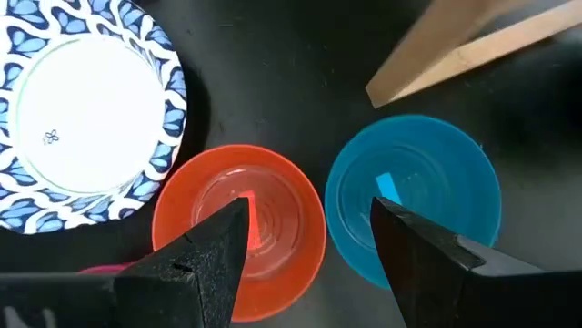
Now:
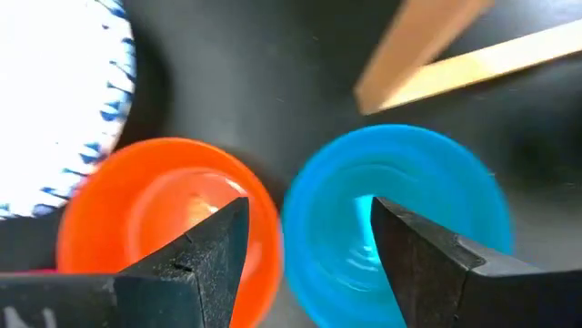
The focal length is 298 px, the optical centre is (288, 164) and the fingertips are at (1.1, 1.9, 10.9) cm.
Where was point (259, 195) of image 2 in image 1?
[300, 182]
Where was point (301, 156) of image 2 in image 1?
[329, 147]
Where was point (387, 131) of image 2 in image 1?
[399, 122]
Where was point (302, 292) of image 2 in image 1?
[347, 255]
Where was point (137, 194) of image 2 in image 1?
[199, 193]
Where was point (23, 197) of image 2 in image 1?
[110, 204]
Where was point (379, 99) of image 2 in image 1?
[391, 97]
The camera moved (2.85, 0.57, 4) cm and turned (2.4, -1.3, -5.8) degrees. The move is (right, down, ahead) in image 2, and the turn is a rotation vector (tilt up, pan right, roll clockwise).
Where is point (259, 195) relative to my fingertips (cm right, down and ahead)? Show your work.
Same point in image 1: (300, 182)
Lens distortion: small
With the camera's turn undone = (300, 182) rotated by (-2.4, 1.3, 5.8) degrees = (304, 196)
Shift in x = 304 - 259 = 45 px
Pixels from centre = 304 - 288 = 16 px
Depth = (focal length * move right - pixels from centre * move ahead) / shift = (298 * 2.85 - 16 * 4) / 45 = (849.3 - 64) / 45 = 785.3 / 45 = 17.5 cm
Right of the camera = (x - centre x) * depth / focal length = (259 - 288) * 17.5 / 298 = -1.7 cm
Down from the camera = (y - centre y) * depth / focal length = (195 - 164) * 17.5 / 298 = 1.8 cm
From the fingertips = (right, down, depth) - fingertips = (-1.7, 1.8, 17.5) - (1.1, 1.9, 10.9) = (-2.8, -0.1, 6.6) cm
Would the fingertips close on that exact spot? no
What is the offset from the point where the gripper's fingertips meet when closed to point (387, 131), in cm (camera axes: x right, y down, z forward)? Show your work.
Same point in image 1: (399, 122)
Lens distortion: small
With the camera's turn undone = (399, 122) rotated by (-2.4, 1.3, 5.8) degrees = (409, 146)
Shift in x = 409 - 387 = 22 px
Pixels from centre = 409 - 288 = 121 px
Depth = (focal length * move right - pixels from centre * move ahead) / shift = (298 * 2.85 - 121 * 4) / 22 = (849.3 - 484) / 22 = 365.3 / 22 = 16.6 cm
Right of the camera = (x - centre x) * depth / focal length = (387 - 288) * 16.6 / 298 = 5.5 cm
Down from the camera = (y - centre y) * depth / focal length = (131 - 164) * 16.6 / 298 = -1.8 cm
From the fingertips = (right, down, depth) - fingertips = (5.5, -1.8, 16.6) - (1.1, 1.9, 10.9) = (4.4, -3.7, 5.7) cm
Would the fingertips close on that exact spot? no
